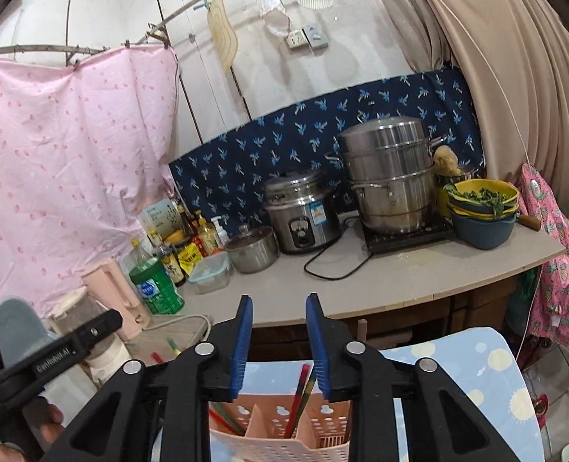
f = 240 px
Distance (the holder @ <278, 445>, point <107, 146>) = 109.7 cm.
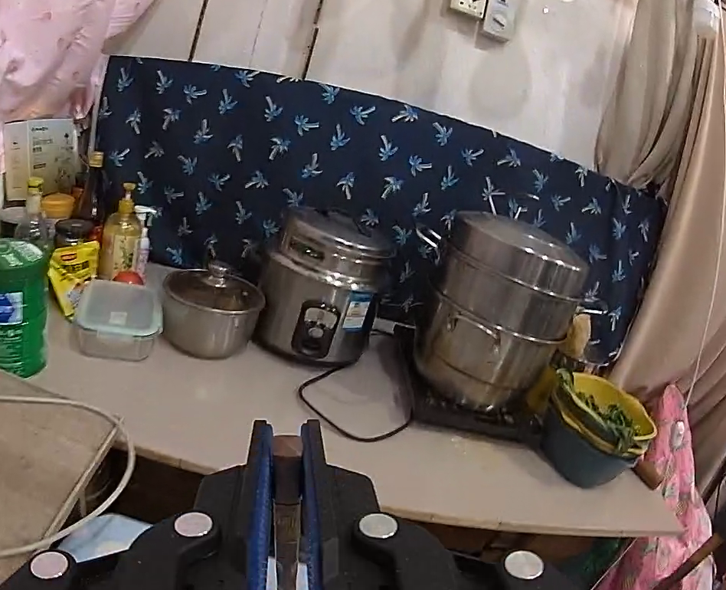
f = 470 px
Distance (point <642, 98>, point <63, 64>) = 137.5 cm.
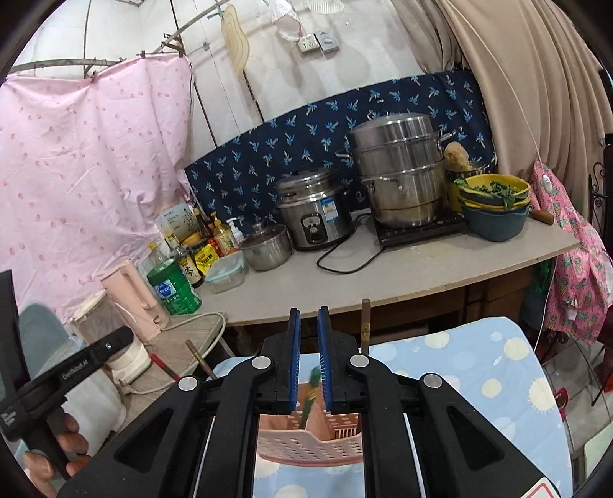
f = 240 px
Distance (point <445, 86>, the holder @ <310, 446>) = 115.3 cm.
